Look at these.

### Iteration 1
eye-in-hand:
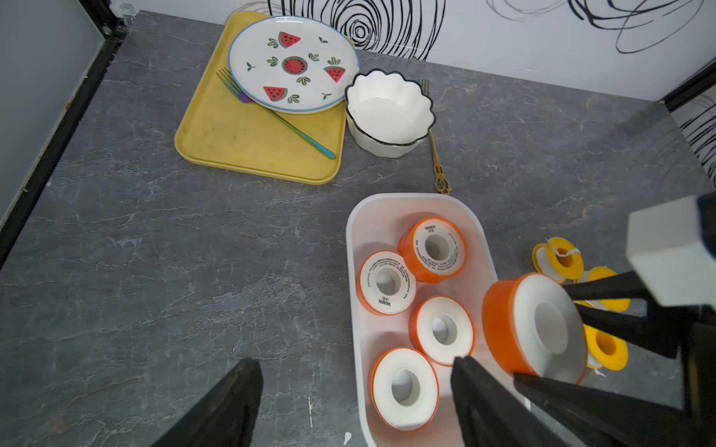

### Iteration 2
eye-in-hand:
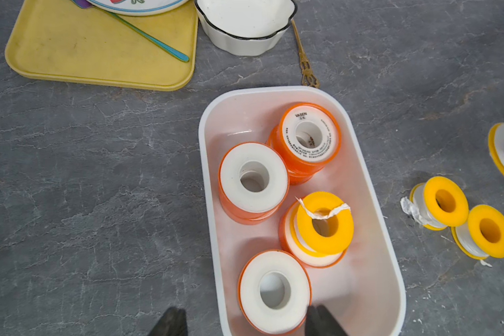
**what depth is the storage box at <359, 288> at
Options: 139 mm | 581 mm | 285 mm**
285 mm

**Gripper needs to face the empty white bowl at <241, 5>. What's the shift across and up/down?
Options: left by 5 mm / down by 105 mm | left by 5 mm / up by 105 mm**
left by 5 mm / up by 105 mm

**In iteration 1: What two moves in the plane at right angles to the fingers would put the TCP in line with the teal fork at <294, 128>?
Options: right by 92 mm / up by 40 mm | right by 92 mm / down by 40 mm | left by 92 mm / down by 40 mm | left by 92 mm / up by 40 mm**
left by 92 mm / up by 40 mm

